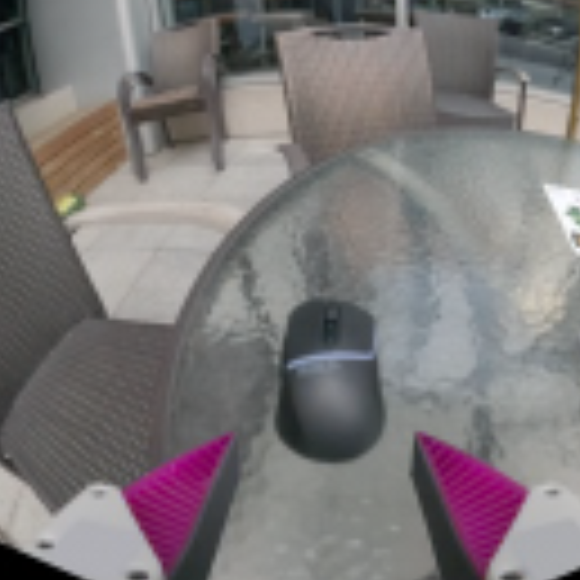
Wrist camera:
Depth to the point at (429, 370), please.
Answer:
247 millimeters
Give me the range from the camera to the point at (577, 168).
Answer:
458 millimeters
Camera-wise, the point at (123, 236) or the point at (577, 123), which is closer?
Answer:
the point at (577, 123)
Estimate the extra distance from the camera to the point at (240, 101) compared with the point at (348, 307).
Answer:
2365 millimeters
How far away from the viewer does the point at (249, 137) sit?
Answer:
2779 millimeters
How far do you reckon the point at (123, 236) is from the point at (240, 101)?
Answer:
1385 millimeters
